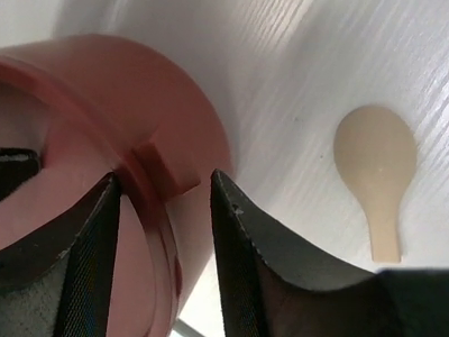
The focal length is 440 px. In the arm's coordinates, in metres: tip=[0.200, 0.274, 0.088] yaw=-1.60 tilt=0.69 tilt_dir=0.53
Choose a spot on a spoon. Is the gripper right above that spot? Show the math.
Spoon: at (374, 143)
Where the gripper would land: (165, 177)
Gap right in the picture ≈ 0.067 m
Gap up in the picture ≈ -0.005 m, ignoring height (the point only appears above the landing spot because of the viewpoint)
Picture right, in the arm's axes = (cos(yaw), sin(yaw)) = (cos(-1.60), sin(-1.60)) = (-0.029, -1.000)
Picture up, in the arm's axes = (-sin(yaw), cos(yaw)) = (1.000, -0.029)
Move = gap right × picture right + gap up × picture up = 0.067 × (-0.029, -1.000) + (-0.005) × (1.000, -0.029) = (-0.007, -0.067) m
Goal = tip + move = (0.200, 0.274) + (-0.007, -0.067) = (0.193, 0.207) m
Distance to move = √((-0.007)² + (-0.067)²) = 0.067 m
Lined up (within 0.02 m)? 0.067 ≥ 0.02, so no
